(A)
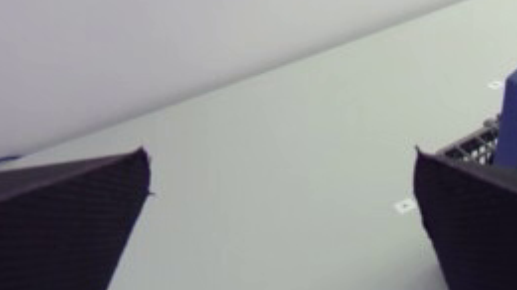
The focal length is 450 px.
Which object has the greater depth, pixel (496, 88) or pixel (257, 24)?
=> pixel (257, 24)
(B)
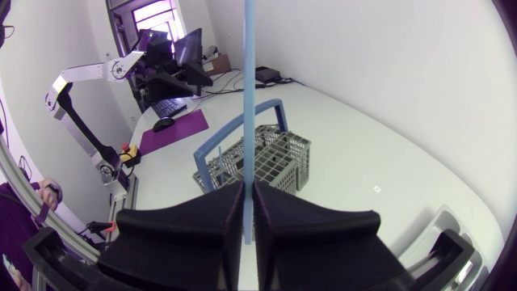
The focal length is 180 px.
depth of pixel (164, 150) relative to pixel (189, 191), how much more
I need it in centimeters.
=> 20.4 cm
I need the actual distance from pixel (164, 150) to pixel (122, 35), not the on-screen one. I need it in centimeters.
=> 377.5 cm
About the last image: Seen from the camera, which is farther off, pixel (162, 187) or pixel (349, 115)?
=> pixel (349, 115)
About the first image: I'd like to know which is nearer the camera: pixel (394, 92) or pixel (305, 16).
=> pixel (394, 92)
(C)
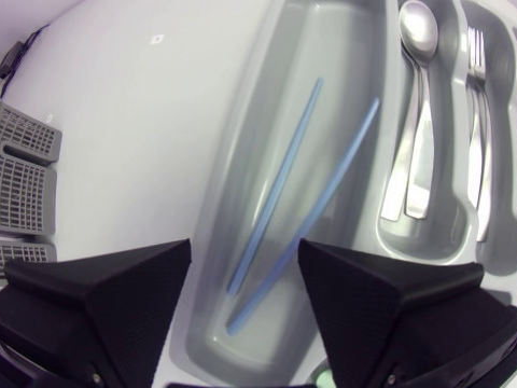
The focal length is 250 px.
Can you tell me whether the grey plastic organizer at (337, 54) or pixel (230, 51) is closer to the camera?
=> the grey plastic organizer at (337, 54)
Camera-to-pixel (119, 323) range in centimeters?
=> 5.1 cm
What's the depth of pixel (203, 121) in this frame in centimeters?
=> 19.9 cm
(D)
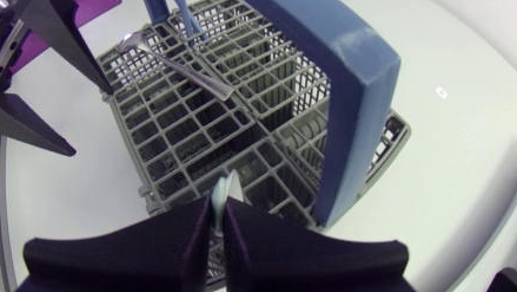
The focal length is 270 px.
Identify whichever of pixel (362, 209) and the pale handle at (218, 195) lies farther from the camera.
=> pixel (362, 209)
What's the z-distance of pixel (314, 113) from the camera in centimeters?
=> 15.3 cm
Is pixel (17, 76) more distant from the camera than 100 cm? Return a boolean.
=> false
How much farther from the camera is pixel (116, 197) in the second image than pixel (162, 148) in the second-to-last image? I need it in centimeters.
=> 23.3 cm
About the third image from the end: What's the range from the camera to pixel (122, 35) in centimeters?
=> 272.6 cm
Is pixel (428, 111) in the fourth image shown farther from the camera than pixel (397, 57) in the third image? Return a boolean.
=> true
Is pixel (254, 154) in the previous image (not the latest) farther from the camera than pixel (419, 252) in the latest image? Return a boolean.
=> false
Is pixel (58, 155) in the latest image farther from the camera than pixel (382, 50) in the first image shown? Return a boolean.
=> false
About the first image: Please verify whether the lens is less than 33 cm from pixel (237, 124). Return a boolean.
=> false
